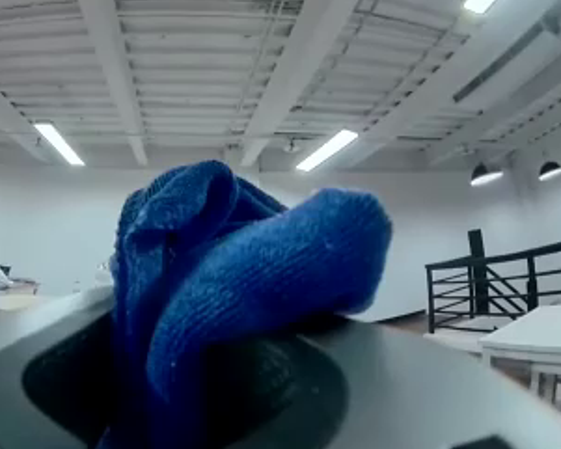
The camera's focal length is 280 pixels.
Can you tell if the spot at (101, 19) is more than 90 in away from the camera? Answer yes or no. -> no
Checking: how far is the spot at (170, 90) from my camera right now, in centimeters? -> Depth: 242.8 cm.
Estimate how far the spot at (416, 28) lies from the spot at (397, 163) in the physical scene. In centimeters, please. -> It's about 260.2 cm.
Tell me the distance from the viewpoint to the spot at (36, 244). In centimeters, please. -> 289.3 cm, roughly.
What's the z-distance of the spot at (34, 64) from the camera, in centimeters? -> The spot at (34, 64) sits about 158.1 cm away.
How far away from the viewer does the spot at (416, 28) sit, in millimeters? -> About 2124 mm from the camera.
